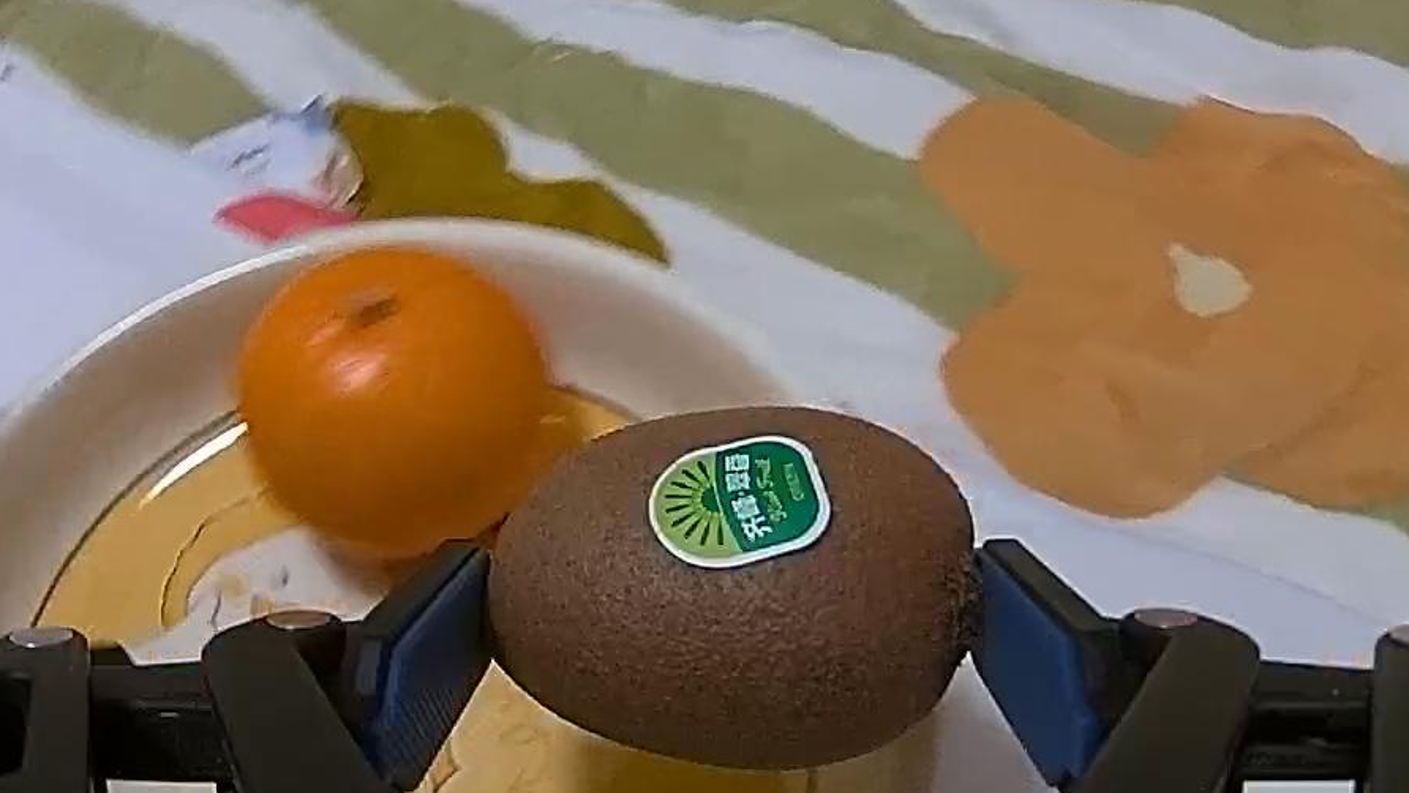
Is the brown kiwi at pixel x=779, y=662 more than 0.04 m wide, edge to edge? yep
